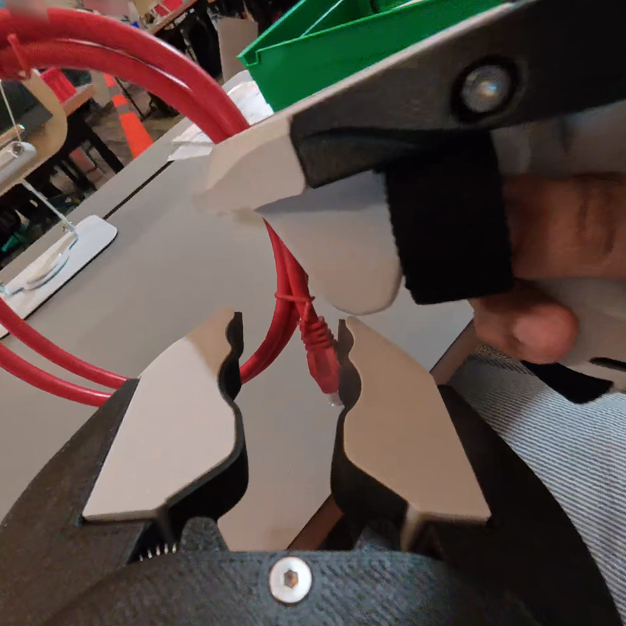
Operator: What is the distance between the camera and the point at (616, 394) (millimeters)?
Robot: ~258 mm
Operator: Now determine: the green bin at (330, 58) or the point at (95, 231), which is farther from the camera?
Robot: The point at (95, 231)
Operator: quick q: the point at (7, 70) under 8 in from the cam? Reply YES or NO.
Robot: YES
